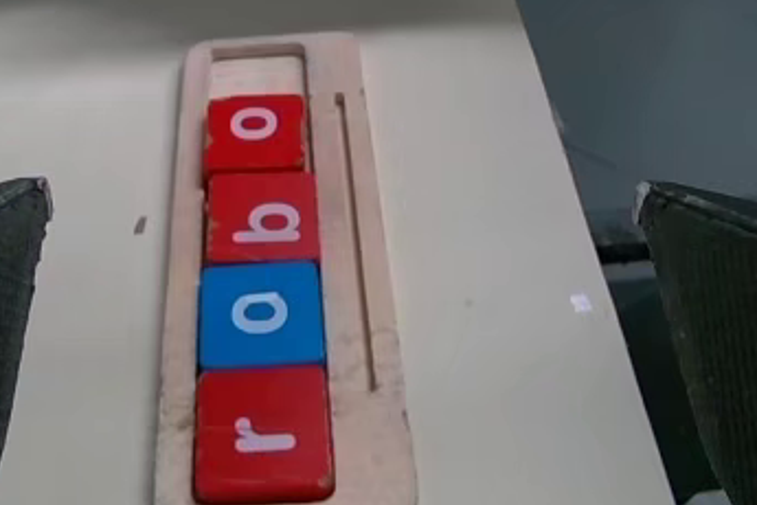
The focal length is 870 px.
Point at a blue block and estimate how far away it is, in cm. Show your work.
Location: (257, 310)
Edges: (200, 318), (321, 312)
Span in the image = sqrt((321 - 200)^2 + (318 - 312)^2) = 121 px
Real span: about 3.1 cm
Depth = focal length * real span / span in the image = 870 * 3.1 / 121 = 22.3 cm
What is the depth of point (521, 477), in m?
0.202
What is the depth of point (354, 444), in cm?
20.5
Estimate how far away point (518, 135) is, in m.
0.277
